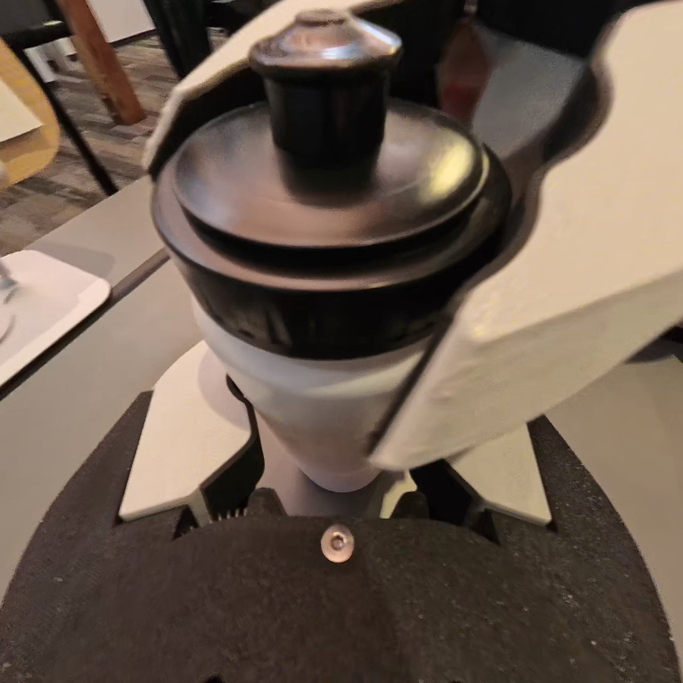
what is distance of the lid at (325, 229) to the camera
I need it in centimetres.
3.9 cm.
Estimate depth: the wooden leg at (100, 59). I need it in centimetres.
193.8 cm.
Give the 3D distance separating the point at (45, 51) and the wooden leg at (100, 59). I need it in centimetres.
195.2 cm.
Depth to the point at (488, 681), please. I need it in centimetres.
3.7 cm.
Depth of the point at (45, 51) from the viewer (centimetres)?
289.7 cm.
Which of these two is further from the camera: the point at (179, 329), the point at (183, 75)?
The point at (183, 75).
